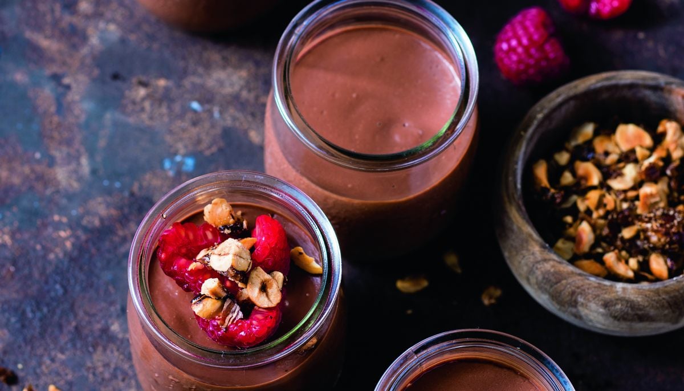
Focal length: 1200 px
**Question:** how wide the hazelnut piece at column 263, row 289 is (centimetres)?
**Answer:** Around 1.2 cm, I'd say.

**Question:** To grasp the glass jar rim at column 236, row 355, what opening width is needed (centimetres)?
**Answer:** I'd estimate 6.1 cm.

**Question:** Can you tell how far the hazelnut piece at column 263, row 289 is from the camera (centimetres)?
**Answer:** Close to 33.8 cm.

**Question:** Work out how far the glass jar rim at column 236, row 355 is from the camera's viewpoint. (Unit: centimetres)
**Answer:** That's 33.2 cm.

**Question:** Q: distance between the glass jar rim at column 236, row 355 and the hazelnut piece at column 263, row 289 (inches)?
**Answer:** About 0.8 in, straight-line.

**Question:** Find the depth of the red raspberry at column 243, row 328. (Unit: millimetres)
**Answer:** Close to 335 mm.

